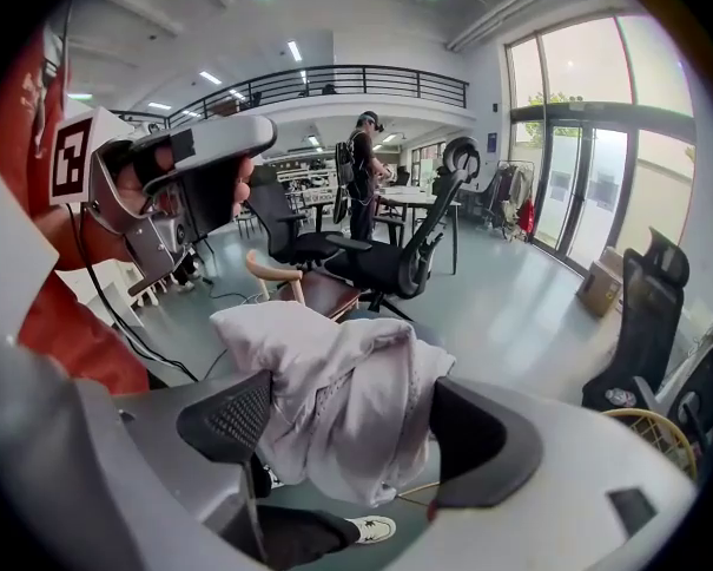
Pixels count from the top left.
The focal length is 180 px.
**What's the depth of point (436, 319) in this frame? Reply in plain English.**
Depth: 4.5 feet.

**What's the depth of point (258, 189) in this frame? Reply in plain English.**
Depth: 4.0 feet.

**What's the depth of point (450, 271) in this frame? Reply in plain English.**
Depth: 6.5 feet.

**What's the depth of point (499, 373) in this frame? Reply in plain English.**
Depth: 3.1 feet.

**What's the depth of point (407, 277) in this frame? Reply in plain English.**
Depth: 2.9 feet.

